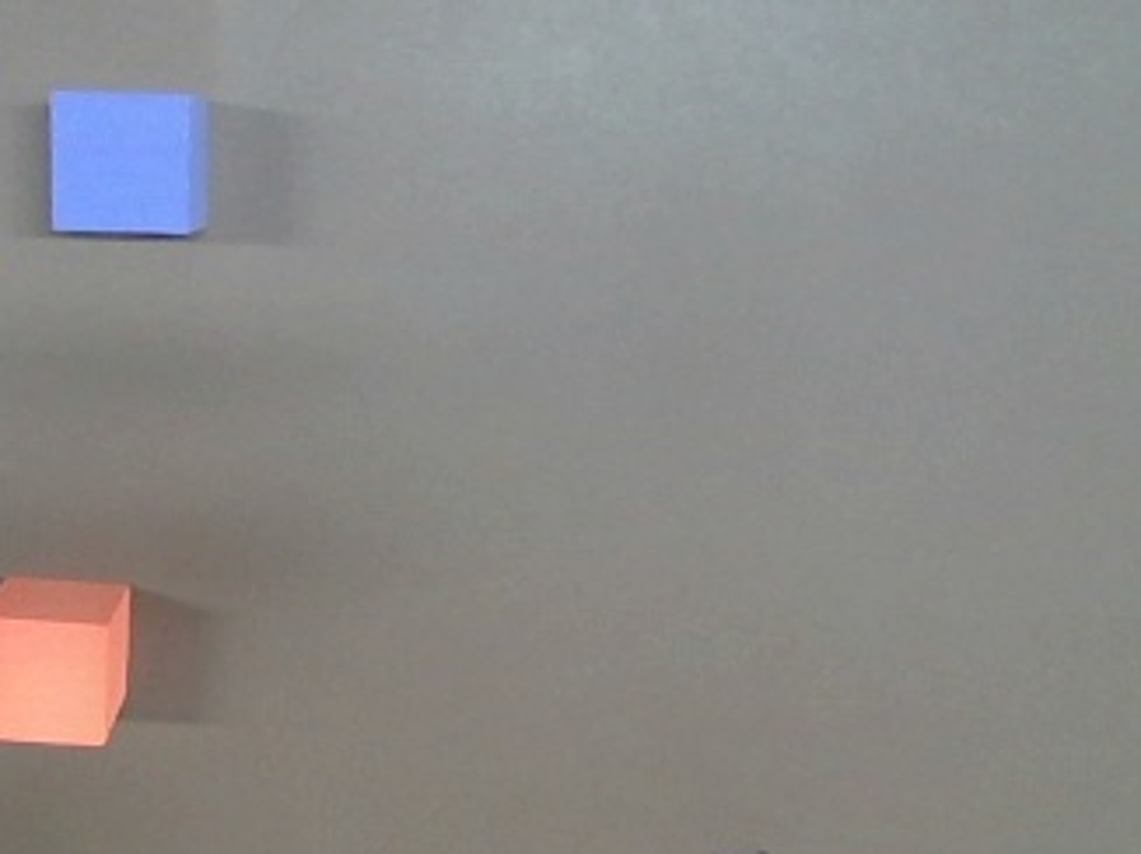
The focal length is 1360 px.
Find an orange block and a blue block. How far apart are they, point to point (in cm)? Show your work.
Orange block: at (47, 631), depth ≈ 62.5 cm
Blue block: at (124, 148), depth ≈ 57.7 cm
Difference across the image ≈ 21.9 cm
Depth difference = 62.5 - 57.7 = 4.8 cm
Distance = √(difference across the image² + depth difference²) = √(21.9² + 4.8²) = 22.4 cm
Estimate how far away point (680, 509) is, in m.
0.671
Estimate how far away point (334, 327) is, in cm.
65.4
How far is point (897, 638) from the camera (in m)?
0.683
